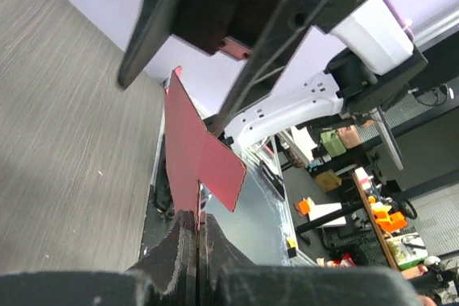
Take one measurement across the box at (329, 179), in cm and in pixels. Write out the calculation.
Real size ~ 30.5 cm
Endpoints: (319, 185), (337, 176)
Apparent size = sqrt((337 - 319)**2 + (185 - 176)**2) = 20 px
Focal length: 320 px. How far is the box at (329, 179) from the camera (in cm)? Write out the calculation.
Depth = focal length * real size / apparent size = 320 * 30.5 / 20 = 488.0 cm
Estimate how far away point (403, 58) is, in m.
0.42
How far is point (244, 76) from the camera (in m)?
0.18
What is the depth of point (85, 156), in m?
0.48
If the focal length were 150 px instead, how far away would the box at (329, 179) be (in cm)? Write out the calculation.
Depth = focal length * real size / apparent size = 150 * 30.5 / 20 = 228.8 cm
